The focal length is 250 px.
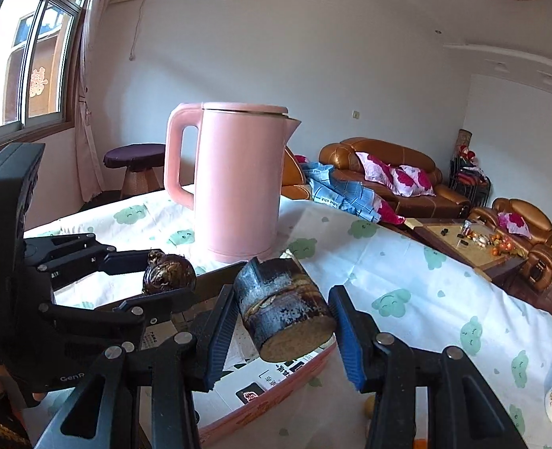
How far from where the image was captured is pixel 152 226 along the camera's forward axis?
405 millimetres

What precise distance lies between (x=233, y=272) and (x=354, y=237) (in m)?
0.212

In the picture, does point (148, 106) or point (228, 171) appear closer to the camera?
point (228, 171)

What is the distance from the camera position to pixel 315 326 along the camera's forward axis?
8.9 centimetres

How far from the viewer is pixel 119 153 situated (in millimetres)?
1617

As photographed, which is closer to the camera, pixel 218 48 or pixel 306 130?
pixel 218 48

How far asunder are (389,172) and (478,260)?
1.453 m

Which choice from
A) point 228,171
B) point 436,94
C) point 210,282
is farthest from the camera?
point 436,94

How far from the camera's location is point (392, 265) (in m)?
0.348

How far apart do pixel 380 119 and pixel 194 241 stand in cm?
310.2

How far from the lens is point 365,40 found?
2.176 meters

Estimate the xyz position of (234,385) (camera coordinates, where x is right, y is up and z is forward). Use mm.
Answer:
(-39, -147, 186)

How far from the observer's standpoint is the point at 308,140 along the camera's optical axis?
2605mm

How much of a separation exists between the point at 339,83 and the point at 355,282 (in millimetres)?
2712

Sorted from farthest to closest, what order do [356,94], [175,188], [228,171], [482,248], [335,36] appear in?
[356,94], [335,36], [482,248], [175,188], [228,171]

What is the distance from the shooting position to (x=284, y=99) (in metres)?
2.313

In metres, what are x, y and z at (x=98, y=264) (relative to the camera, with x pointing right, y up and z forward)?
(-0.135, -0.029, 0.148)

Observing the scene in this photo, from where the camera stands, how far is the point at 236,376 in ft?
0.644

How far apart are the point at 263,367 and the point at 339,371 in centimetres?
7.9

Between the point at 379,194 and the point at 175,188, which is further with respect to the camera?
the point at 379,194

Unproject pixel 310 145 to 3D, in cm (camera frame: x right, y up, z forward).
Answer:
(38.5, 88.9, 264.6)

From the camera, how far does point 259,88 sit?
2.188 meters

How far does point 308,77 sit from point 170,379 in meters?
2.761
